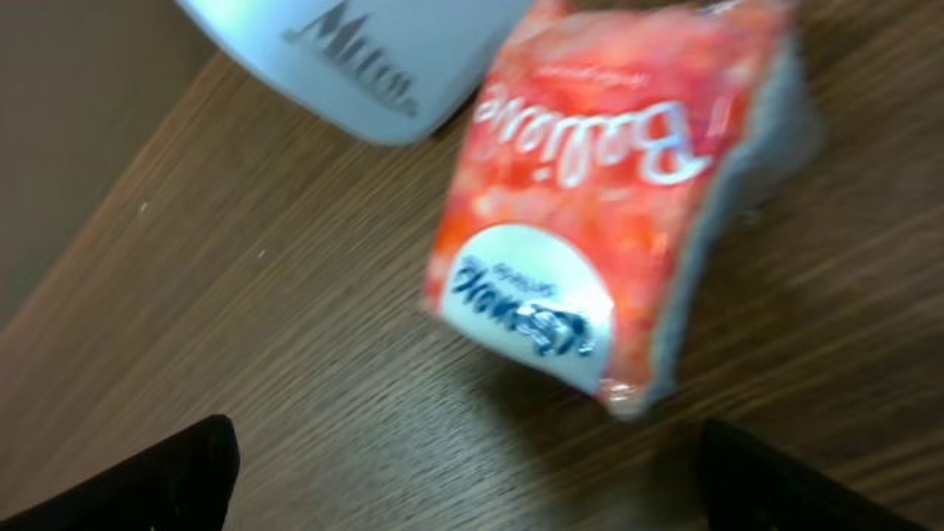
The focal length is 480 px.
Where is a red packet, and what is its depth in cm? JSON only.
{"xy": [643, 124], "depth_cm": 7.3}
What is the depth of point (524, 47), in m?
0.089
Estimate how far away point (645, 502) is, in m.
0.104
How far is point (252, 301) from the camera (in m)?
0.179
